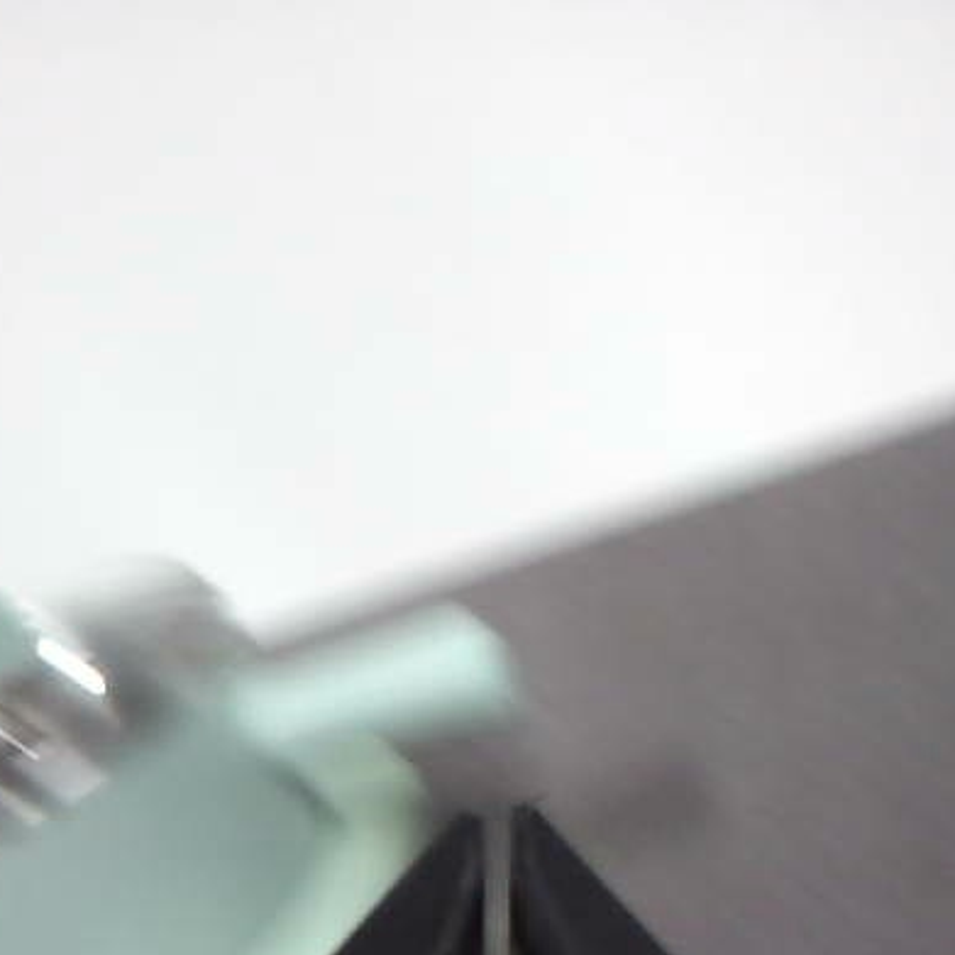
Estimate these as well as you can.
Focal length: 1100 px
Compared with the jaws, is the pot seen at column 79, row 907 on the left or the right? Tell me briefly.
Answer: My answer: left.
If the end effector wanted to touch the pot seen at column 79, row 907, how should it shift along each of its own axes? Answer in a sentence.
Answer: Move the gripper 11.4 cm to the left, 12.2 cm down and 14.8 cm forward.
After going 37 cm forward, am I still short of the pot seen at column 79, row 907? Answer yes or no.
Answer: no
